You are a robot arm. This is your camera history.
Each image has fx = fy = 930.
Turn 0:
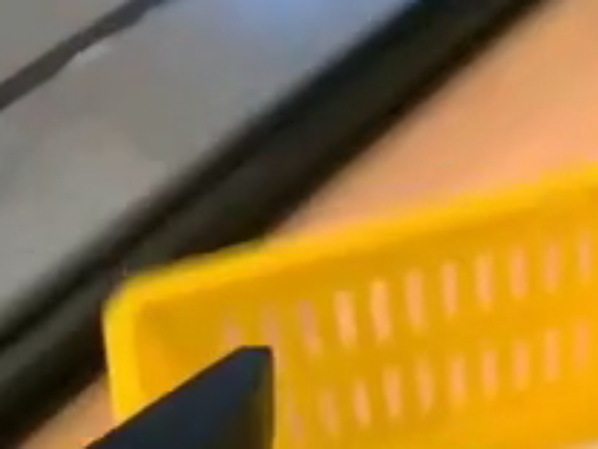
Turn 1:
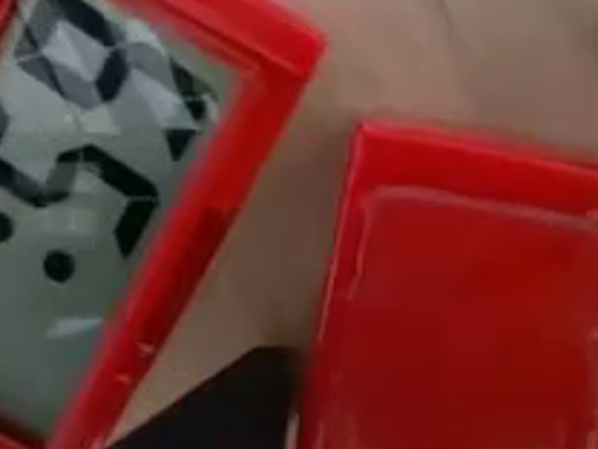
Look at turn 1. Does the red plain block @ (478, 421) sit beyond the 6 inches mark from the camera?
no
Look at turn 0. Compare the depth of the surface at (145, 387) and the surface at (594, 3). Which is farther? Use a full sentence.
Seen from the camera, of the surface at (145, 387) and the surface at (594, 3) the further one is the surface at (594, 3).
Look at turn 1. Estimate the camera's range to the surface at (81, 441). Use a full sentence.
Along the camera's viewing axis, the surface at (81, 441) is 3.9 inches out.
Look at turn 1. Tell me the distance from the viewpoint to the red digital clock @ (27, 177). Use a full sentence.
The depth of the red digital clock @ (27, 177) is 3.7 inches.
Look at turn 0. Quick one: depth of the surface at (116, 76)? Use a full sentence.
The photo places the surface at (116, 76) at a depth of 67.5 inches.
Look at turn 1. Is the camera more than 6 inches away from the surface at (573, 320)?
no
